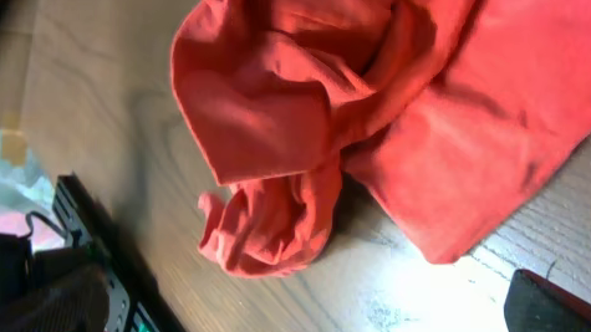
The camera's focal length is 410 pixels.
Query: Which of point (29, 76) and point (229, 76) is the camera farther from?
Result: point (29, 76)
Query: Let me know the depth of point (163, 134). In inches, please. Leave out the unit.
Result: 17.3
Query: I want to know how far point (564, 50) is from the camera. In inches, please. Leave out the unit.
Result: 6.5
